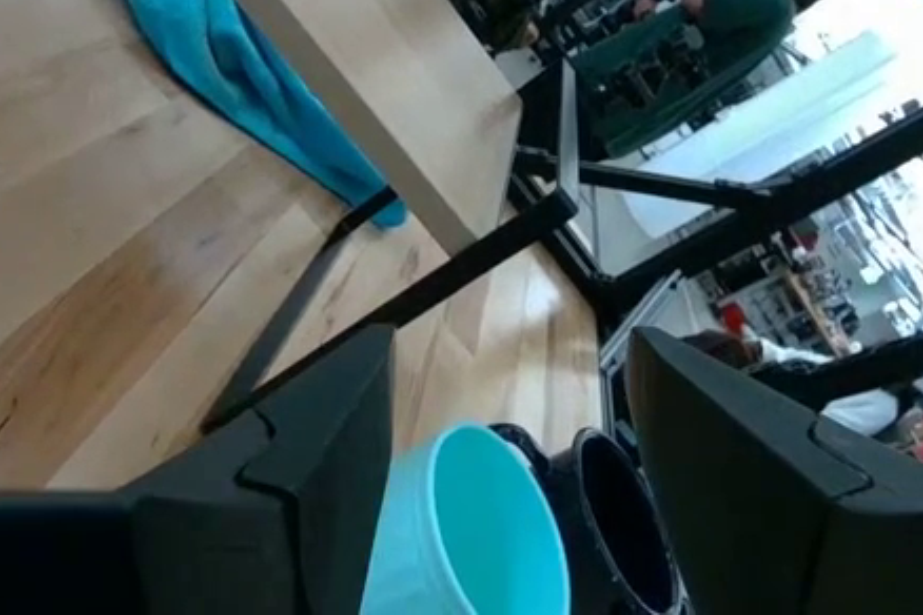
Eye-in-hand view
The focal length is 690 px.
**Question:** How far is the blue cloth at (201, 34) laterally from where the fingertips are in centimetres? Answer in JSON. Positive means right.
**Answer:** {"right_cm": -17.2}

**Question:** How far is the black mug laterally from where the fingertips are in centimetres? Answer in JSON. Use signs: + is right.
**Answer:** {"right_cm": 7.9}

**Question:** In the wrist-mounted camera's picture, how far above or below the tool's aim does the black mug appear in centimetres? Answer in JSON. Count down as positive.
**Answer:** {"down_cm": 23.1}

